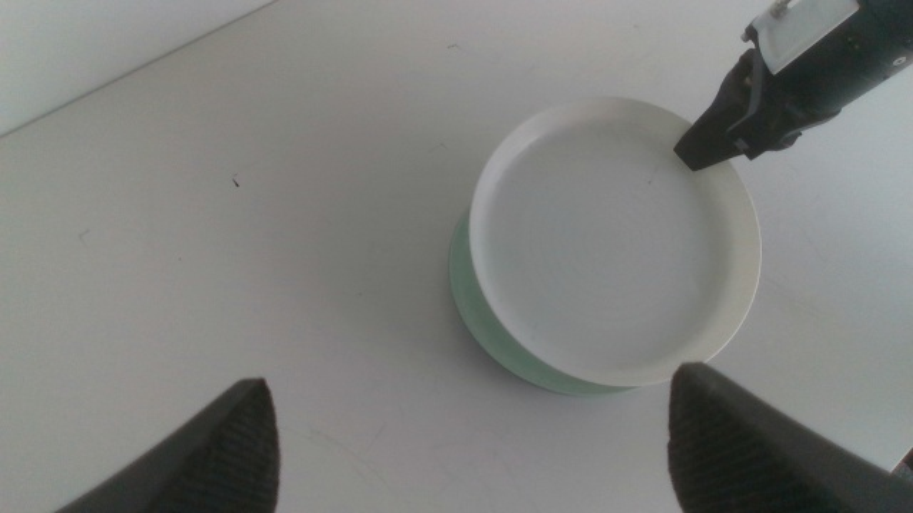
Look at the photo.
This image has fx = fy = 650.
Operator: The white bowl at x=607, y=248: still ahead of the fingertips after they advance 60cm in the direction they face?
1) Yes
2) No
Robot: 2
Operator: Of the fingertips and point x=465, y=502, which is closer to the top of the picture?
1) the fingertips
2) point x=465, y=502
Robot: 1
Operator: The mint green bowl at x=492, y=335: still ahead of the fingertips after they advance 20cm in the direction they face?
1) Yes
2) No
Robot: 1
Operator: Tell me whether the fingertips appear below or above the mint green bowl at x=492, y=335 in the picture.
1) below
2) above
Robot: 1
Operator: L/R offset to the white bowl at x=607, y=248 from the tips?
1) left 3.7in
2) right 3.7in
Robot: 2
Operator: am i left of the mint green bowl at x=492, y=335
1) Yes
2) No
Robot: 1
